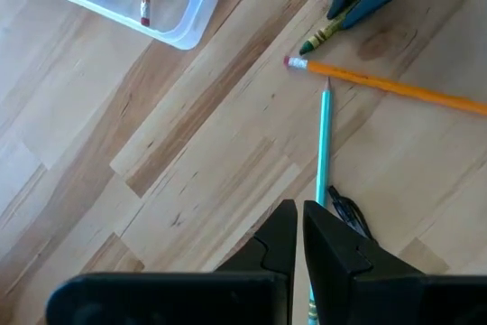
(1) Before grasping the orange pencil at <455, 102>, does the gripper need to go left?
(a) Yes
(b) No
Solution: (b)
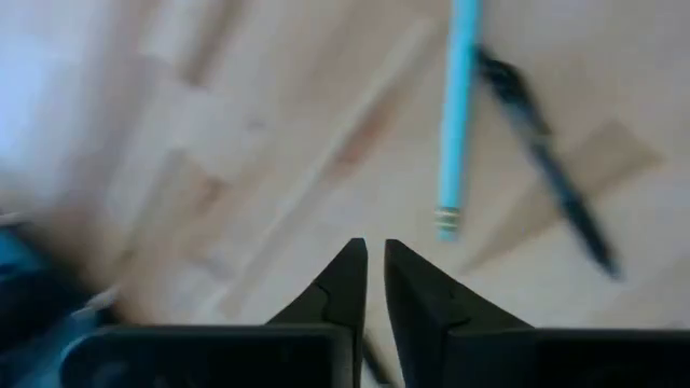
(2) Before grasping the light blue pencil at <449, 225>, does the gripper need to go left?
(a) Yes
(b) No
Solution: (b)
